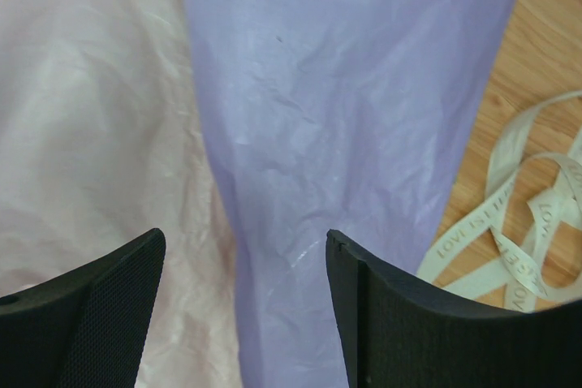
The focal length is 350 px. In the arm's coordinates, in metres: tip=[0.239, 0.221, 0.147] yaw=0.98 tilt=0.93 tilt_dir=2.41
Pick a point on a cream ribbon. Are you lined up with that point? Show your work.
Cream ribbon: at (571, 203)
Going straight down, the gripper lands at: (223, 226)
Error right in the image ≈ 0.337 m
Error up in the image ≈ 0.019 m
Image right, in the arm's axes = (cos(yaw), sin(yaw)) = (cos(0.98), sin(0.98)) = (0.557, 0.830)
Image up, in the arm's axes = (-sin(yaw), cos(yaw)) = (-0.830, 0.557)
Move = error right × image right + error up × image up = 0.337 × (0.557, 0.830) + 0.019 × (-0.830, 0.557) = (0.172, 0.290) m
New position = tip + move = (0.239, 0.221) + (0.172, 0.290) = (0.411, 0.511) m
Distance to move = √(0.172² + 0.290²) = 0.337 m
Lined up (within 0.02 m)? 0.337 ≥ 0.02, so no
